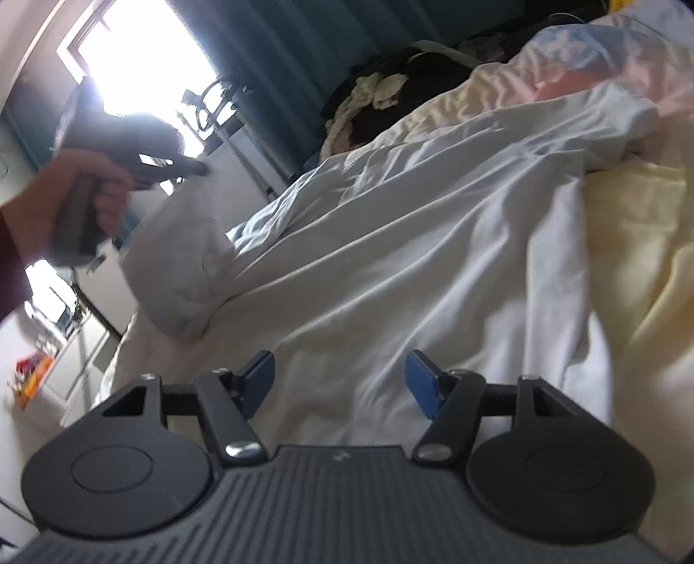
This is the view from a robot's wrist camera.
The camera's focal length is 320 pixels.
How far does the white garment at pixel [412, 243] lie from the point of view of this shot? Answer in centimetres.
roughly 25.2 cm

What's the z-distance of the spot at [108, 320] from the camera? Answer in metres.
roughly 1.063 m

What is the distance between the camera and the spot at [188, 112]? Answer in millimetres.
roughly 1514 mm

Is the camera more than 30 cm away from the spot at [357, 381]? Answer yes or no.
no

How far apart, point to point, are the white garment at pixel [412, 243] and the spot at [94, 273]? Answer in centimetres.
roughly 134.1 cm

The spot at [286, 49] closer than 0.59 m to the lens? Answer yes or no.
no

